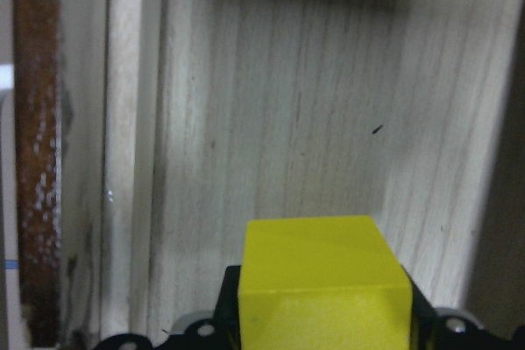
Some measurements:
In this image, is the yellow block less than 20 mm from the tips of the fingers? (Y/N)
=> N
